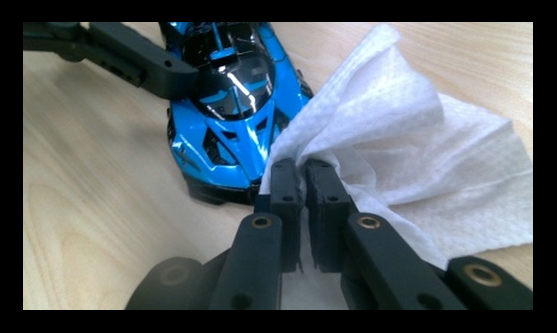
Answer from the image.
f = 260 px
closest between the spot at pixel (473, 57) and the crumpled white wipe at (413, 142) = crumpled white wipe at (413, 142)
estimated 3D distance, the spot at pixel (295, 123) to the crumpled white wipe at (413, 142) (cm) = 4.5
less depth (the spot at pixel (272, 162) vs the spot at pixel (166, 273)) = spot at pixel (166, 273)
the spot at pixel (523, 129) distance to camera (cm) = 12.5
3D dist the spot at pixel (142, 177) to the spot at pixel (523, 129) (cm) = 19.2
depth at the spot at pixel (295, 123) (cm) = 9.0
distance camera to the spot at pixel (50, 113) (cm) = 17.4
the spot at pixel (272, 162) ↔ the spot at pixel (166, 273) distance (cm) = 5.2
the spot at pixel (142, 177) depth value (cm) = 13.8
